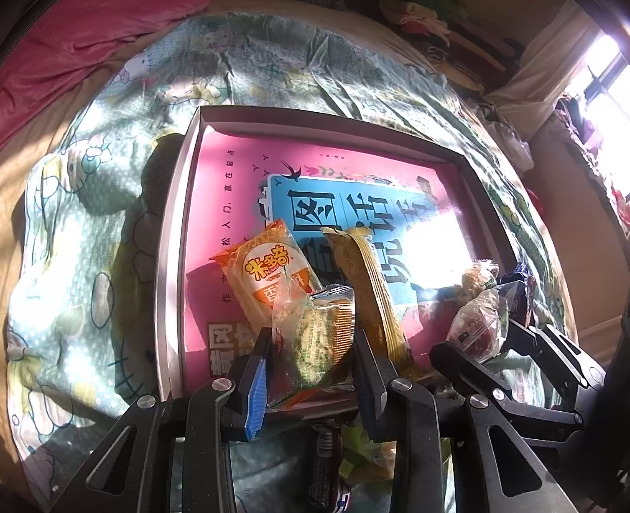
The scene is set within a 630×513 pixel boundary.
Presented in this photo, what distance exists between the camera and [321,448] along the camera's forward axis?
0.370 ft

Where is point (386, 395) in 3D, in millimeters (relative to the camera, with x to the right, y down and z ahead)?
(23, 43, 71)

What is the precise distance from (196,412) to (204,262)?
0.349 feet

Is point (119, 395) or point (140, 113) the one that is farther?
point (140, 113)

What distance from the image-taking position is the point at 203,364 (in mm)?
125

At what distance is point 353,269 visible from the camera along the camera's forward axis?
154 millimetres

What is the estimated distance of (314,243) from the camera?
18.1 centimetres

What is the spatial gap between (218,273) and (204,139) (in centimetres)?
11.8

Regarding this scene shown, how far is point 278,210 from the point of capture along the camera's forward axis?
7.30 inches

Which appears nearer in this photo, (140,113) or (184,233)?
(184,233)

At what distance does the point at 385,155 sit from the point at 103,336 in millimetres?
291

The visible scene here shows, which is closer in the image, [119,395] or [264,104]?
[119,395]

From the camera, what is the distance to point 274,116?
204mm

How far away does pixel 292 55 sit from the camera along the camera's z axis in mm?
338

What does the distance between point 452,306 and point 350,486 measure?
15.8 cm

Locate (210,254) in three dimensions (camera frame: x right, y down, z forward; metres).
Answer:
(-0.066, -0.002, 0.154)

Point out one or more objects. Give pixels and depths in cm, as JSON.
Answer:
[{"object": "long yellow packet", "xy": [370, 288], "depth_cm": 14.6}, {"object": "orange packet", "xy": [270, 271], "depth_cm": 13.6}]

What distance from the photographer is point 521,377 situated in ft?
0.610
